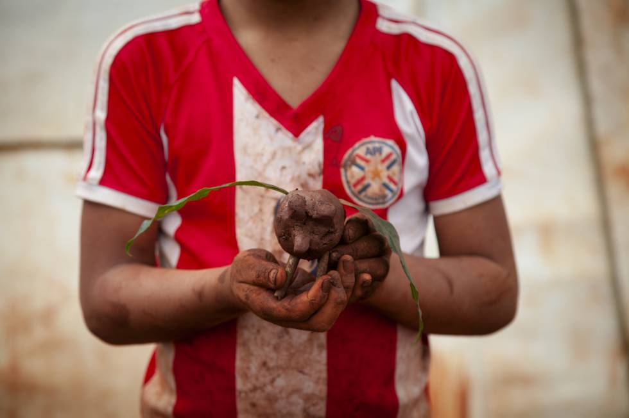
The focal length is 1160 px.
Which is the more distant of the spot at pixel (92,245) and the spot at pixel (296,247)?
the spot at pixel (92,245)
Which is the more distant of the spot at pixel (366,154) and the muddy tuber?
the spot at pixel (366,154)
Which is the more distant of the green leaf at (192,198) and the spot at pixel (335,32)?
the spot at pixel (335,32)
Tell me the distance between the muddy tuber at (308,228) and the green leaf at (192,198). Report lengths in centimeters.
approx. 9.5 cm
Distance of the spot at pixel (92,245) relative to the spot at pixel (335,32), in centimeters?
approx. 28.8 cm
